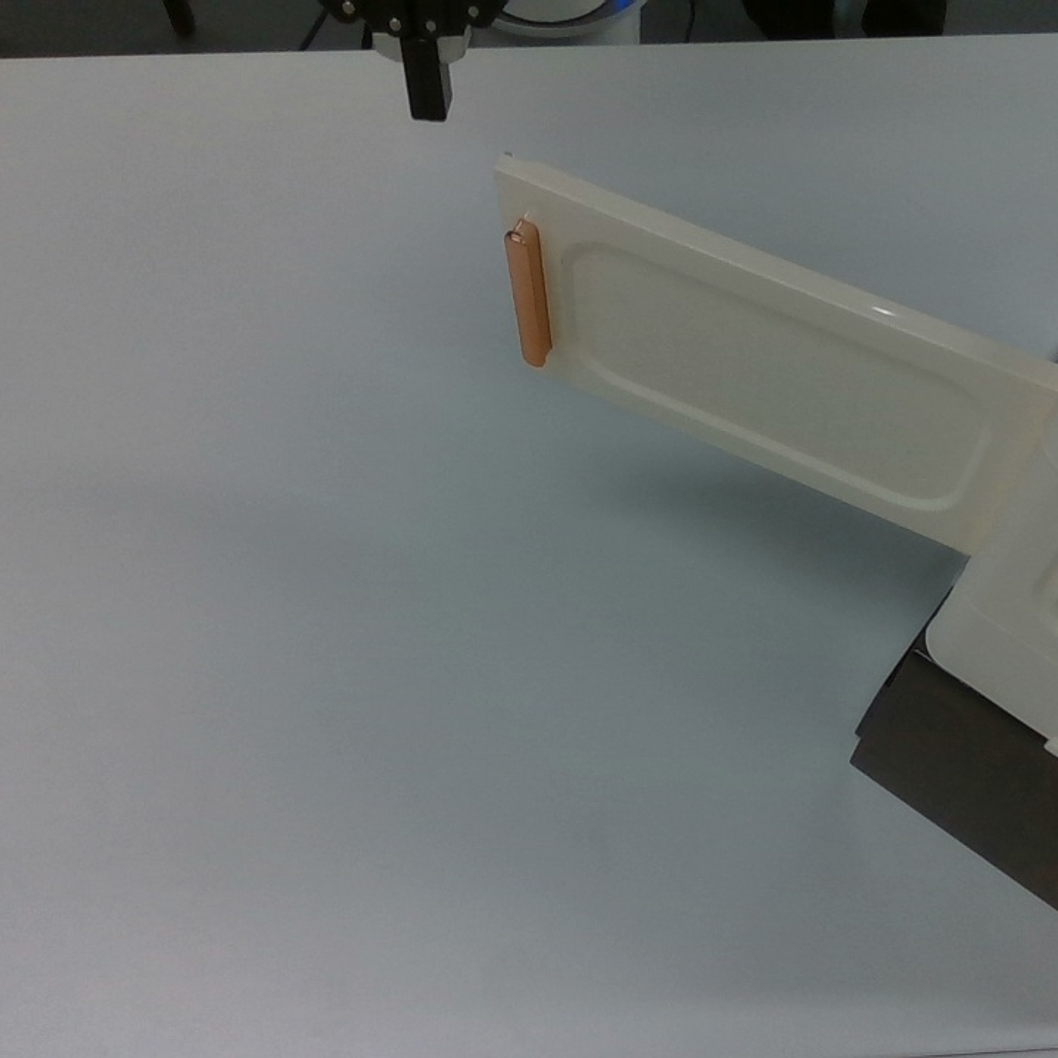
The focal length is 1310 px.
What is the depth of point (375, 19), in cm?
53.5
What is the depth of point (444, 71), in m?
0.550
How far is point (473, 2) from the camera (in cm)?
52.1
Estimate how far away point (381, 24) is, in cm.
53.1
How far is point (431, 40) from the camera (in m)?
0.537
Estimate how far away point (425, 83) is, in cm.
54.9
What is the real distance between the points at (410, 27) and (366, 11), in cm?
1.8
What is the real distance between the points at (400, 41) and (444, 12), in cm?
2.5
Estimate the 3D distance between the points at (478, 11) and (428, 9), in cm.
2.0
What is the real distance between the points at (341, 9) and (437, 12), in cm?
3.8
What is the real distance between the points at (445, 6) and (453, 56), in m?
0.026
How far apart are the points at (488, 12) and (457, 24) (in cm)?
1.7
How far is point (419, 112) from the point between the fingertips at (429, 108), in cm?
1.2
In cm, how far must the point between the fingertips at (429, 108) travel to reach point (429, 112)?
1.2
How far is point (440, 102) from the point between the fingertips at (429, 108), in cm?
1.2
